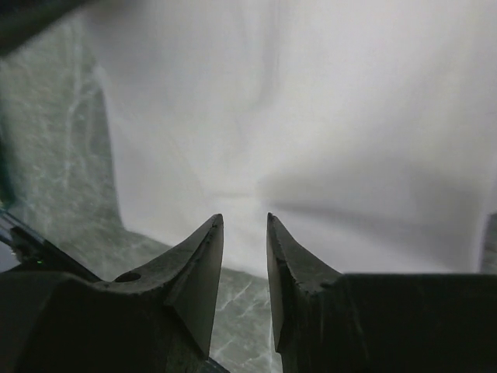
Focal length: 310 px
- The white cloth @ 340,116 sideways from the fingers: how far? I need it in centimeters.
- Right: 5.2 centimeters.
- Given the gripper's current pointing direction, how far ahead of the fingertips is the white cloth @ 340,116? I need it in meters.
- 0.056 meters.
